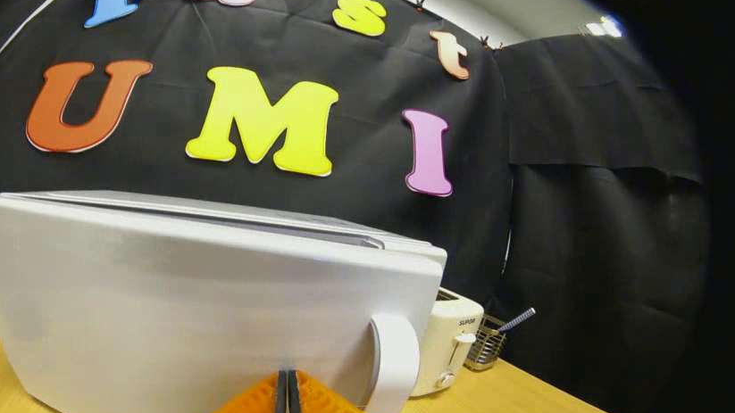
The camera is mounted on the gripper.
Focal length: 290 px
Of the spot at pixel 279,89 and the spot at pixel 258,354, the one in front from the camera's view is the spot at pixel 258,354.
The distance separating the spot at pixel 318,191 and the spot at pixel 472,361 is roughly 53.4 centimeters.
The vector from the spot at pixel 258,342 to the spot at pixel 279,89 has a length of 68.5 centimeters.
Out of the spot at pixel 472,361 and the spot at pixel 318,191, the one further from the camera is the spot at pixel 318,191.
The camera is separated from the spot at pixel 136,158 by 45.2 centimeters.
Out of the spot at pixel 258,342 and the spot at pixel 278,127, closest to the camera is the spot at pixel 258,342.
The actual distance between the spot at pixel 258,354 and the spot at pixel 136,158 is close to 57.9 centimeters.
